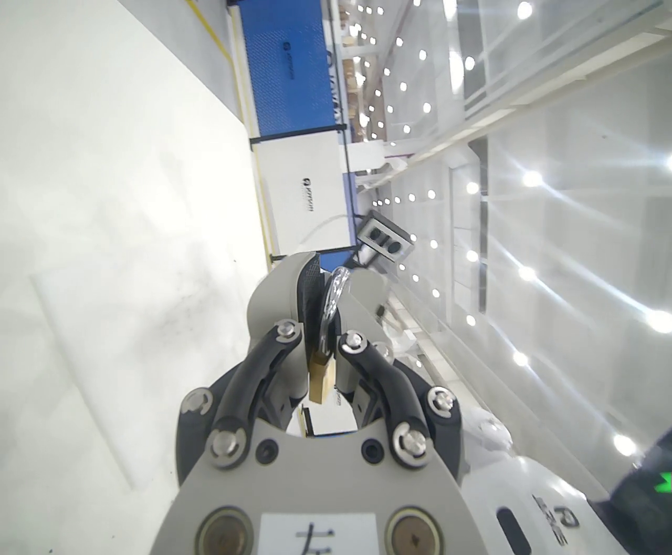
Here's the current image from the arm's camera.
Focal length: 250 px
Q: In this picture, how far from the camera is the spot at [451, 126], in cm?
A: approx. 605.2 cm
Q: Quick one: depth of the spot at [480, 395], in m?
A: approx. 7.557 m
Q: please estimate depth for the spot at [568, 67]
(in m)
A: approx. 3.583 m
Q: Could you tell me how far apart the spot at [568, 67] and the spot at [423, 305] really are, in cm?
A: approx. 704.3 cm
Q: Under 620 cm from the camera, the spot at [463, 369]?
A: no
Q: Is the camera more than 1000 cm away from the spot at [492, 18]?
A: no
